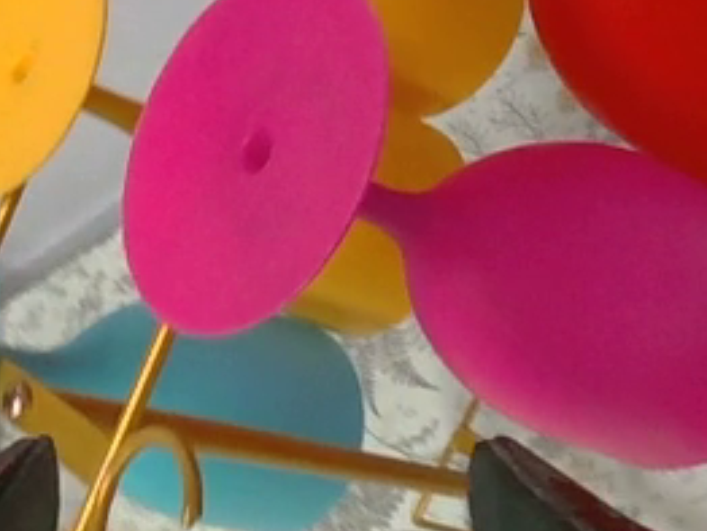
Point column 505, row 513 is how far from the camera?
0.122 m
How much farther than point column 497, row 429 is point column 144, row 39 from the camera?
0.145 m
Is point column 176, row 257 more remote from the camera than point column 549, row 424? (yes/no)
no
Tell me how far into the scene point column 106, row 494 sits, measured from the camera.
0.218 m
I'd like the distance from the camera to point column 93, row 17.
0.249 m
